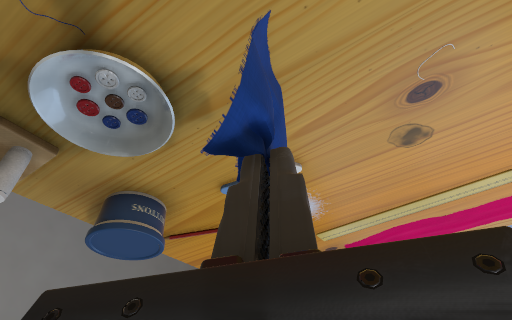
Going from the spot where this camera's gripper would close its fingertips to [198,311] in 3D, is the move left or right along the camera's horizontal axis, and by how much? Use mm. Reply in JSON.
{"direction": "left", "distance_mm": 19}

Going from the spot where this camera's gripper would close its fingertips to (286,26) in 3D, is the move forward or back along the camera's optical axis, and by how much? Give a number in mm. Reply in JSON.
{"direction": "forward", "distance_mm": 77}

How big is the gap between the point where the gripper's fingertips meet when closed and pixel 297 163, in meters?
0.208

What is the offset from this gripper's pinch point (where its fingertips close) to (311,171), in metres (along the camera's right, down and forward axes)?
(0.065, 0.012, 0.221)

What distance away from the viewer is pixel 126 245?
382 millimetres

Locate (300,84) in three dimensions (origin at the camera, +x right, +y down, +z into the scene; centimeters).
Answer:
(4.2, -7.1, 27.1)

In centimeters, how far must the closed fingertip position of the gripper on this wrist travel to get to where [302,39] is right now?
13.8

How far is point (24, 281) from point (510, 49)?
1099 millimetres

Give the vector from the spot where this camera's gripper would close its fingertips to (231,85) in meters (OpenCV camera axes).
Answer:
(-0.031, -0.073, 0.116)

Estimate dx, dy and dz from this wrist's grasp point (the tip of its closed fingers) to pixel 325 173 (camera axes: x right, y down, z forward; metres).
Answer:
(0.084, 0.015, 0.226)

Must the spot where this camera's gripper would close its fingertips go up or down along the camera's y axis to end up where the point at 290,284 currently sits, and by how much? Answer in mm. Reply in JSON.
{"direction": "down", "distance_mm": 22}

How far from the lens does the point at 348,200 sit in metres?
0.432

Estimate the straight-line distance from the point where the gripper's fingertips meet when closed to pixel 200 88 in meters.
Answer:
0.149

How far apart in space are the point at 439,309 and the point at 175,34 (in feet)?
0.791

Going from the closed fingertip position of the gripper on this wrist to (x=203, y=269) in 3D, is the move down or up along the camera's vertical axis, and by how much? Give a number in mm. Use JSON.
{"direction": "down", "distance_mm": 23}

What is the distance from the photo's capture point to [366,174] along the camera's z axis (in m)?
0.384

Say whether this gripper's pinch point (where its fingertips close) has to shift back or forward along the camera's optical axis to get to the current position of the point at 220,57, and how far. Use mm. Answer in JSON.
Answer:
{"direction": "forward", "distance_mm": 94}

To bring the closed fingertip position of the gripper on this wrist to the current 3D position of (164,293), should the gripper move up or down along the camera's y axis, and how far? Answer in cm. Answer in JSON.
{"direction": "down", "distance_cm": 2.7}

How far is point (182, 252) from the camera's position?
1.793ft

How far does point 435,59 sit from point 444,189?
0.240 m
